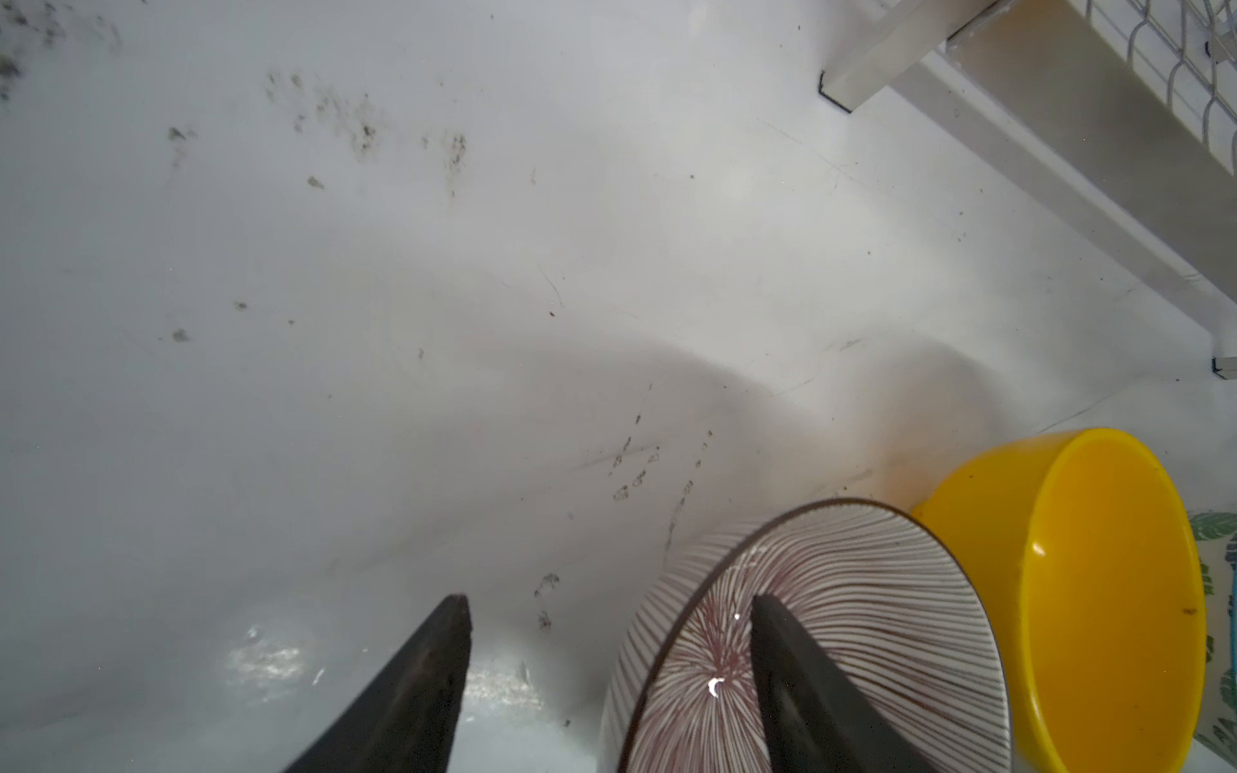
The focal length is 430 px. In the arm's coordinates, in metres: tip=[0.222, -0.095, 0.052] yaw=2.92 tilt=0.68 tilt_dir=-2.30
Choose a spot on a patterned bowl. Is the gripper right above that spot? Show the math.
Patterned bowl: pixel (878, 591)
Where the gripper would land: (564, 567)
Error right in the picture ~ 0.092 m
Error up in the picture ~ -0.008 m
Picture right, in the arm's axes = (cos(yaw), sin(yaw)) = (cos(2.92), sin(2.92)) = (-0.976, 0.220)
Picture up, in the arm's axes = (-sin(yaw), cos(yaw)) = (-0.220, -0.976)
Move = error right * picture right + error up * picture up = 0.092 * (-0.976, 0.220) + (-0.008) * (-0.220, -0.976) = (-0.088, 0.028) m
New position = tip + move = (0.222, -0.095) + (-0.088, 0.028) = (0.134, -0.067) m
Length of the move = sqrt((-0.088)**2 + 0.028**2) = 0.092 m
Lined up (within 0.02 m)? 0.092 >= 0.02, so no
